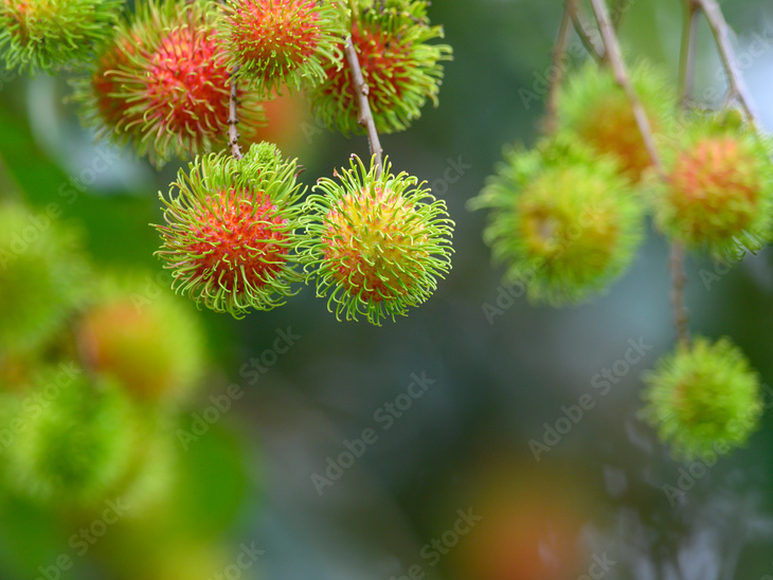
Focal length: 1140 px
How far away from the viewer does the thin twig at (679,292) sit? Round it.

It's about 42 centimetres away.

